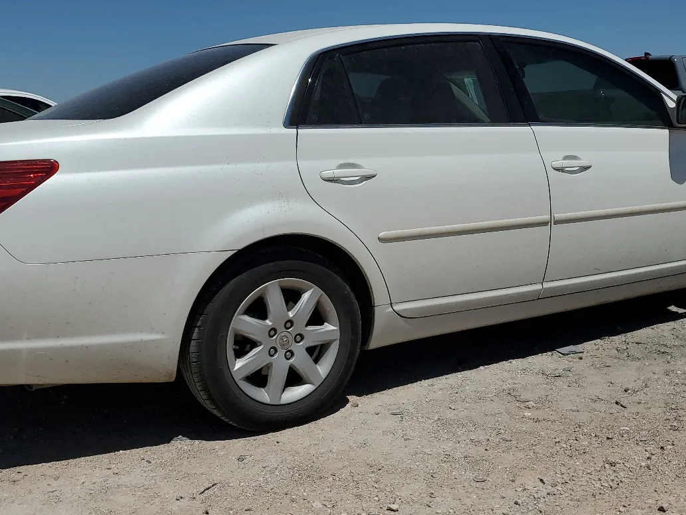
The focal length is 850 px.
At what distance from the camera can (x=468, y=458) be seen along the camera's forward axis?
3.13m

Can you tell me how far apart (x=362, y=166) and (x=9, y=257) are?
4.62ft

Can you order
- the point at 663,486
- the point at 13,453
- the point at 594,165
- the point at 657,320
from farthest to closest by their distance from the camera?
the point at 657,320, the point at 594,165, the point at 13,453, the point at 663,486

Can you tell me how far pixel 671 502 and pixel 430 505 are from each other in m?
0.77

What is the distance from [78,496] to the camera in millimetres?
2964

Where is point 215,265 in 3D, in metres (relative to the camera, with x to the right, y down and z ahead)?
(-0.48, 0.03, 3.18)

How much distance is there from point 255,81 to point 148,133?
52cm

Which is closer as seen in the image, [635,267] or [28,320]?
[28,320]

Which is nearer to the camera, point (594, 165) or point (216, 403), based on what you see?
point (216, 403)

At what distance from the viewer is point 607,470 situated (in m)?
2.99

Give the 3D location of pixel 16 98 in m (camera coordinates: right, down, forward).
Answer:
(-3.30, -1.61, 8.58)

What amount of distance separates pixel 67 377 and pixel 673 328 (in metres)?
3.34

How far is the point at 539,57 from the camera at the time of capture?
13.9 ft

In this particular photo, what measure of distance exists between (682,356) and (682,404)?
2.41 ft

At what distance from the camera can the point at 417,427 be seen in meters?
3.46

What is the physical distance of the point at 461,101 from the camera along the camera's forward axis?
3892 mm

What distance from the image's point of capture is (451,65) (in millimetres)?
3937

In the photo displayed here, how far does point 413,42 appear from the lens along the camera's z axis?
12.7ft

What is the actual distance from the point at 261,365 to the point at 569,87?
2.18m

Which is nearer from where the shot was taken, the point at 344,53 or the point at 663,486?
the point at 663,486

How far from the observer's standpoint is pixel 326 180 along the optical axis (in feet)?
11.2

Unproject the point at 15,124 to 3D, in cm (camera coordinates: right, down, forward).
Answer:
(-132, -54, 342)

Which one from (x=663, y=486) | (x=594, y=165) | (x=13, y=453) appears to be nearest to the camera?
(x=663, y=486)
